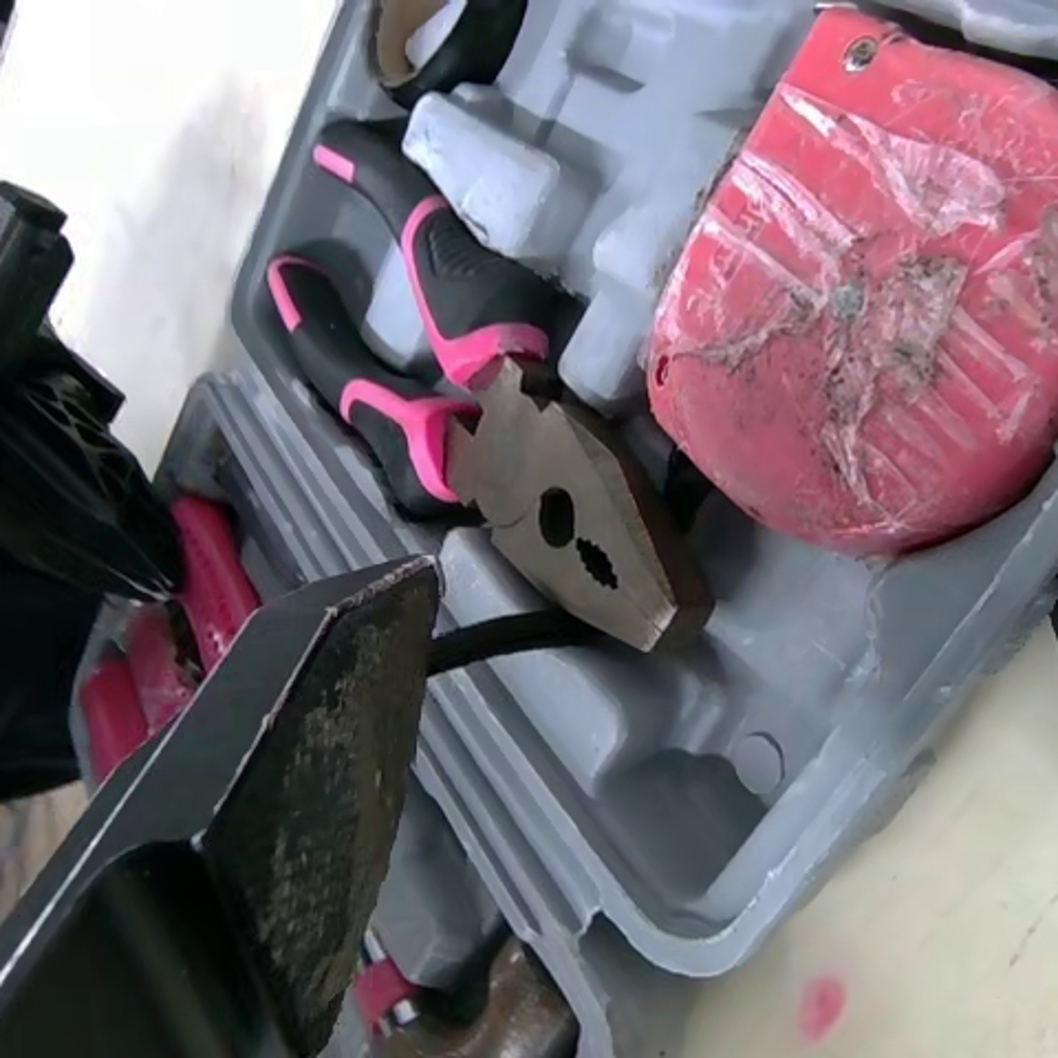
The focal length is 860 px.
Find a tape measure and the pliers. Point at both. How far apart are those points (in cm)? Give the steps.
Tape measure: at (900, 311), depth ≈ 9.1 cm
Pliers: at (501, 441), depth ≈ 13.4 cm
Difference across the image ≈ 5.1 cm
Depth difference = 13.4 − 9.1 = 4.3 cm
Total distance = √(difference across the image² + depth difference²) = √(5.1² + 4.3²) = 6.7 cm
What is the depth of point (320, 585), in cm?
8.1
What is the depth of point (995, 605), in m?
0.09
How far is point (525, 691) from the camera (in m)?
0.13
